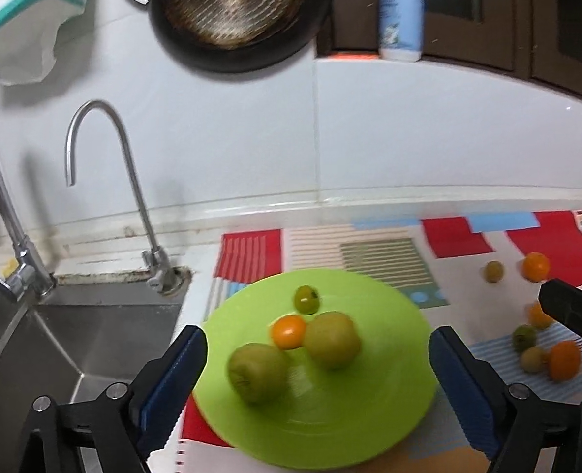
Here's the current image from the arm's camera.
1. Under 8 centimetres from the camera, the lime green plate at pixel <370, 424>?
no
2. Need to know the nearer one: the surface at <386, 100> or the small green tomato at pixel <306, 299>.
That would be the small green tomato at pixel <306, 299>.
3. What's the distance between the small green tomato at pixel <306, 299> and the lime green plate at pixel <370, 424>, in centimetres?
Just about 13.9 centimetres.
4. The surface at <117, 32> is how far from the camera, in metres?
I'd estimate 0.294 metres.
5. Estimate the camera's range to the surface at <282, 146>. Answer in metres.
I'd estimate 0.401 metres.
